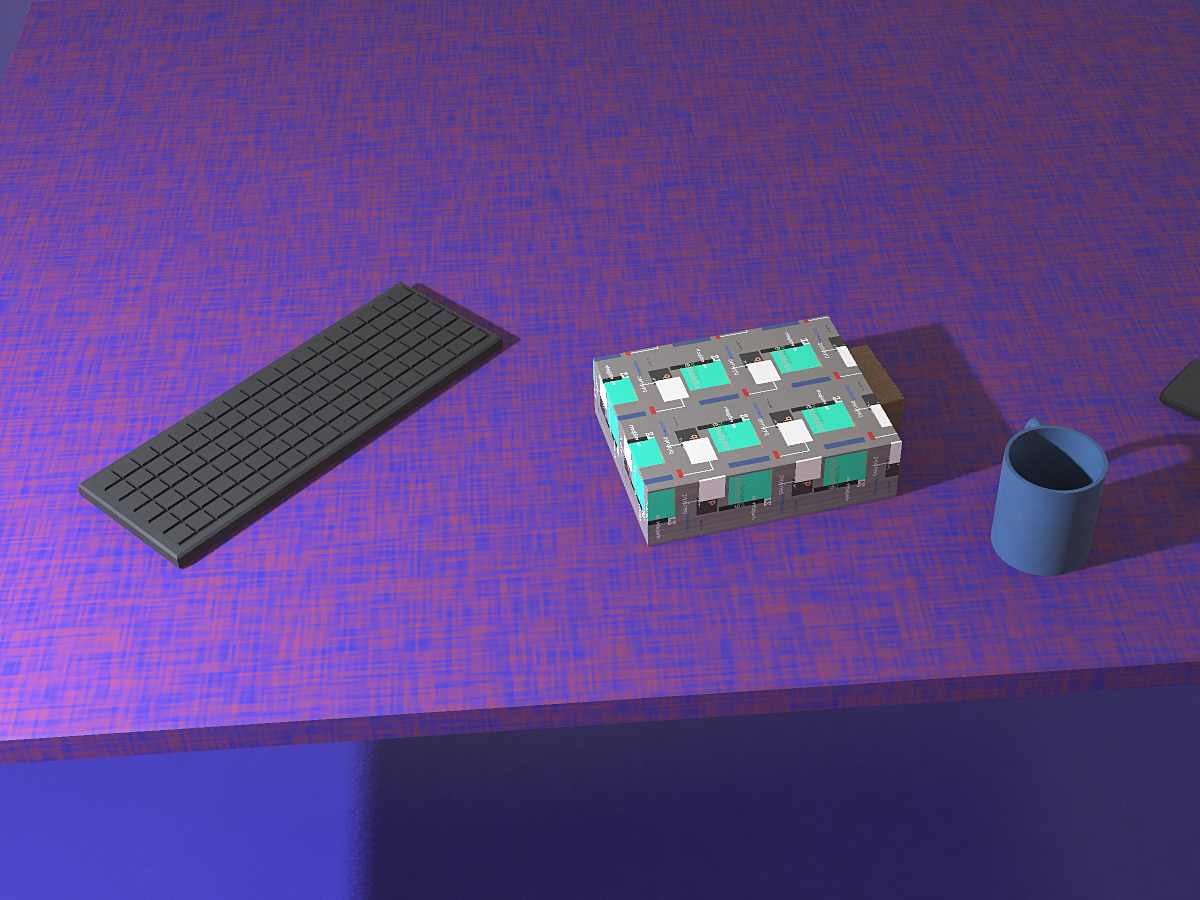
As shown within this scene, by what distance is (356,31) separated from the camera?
2005 mm

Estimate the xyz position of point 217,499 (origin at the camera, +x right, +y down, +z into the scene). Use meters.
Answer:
(-0.303, 0.039, 1.408)

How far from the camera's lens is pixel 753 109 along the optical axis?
1.86 metres

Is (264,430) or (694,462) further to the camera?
(264,430)

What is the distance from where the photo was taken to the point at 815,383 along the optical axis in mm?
1428

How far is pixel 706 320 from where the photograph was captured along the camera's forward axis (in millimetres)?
1591

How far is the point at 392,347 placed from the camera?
1547mm

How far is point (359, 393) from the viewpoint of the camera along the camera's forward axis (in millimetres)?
1501

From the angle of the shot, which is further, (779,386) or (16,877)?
(16,877)

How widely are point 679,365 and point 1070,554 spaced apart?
1.128 feet

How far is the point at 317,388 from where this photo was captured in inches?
59.37

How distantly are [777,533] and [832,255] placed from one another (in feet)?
1.23

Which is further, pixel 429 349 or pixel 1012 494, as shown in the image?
pixel 429 349

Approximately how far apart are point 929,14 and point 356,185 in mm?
691

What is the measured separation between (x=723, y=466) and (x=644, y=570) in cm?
10.0

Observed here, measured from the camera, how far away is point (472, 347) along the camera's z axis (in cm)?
154.9

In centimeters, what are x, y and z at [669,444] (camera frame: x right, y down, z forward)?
(5.4, -0.4, 137.8)
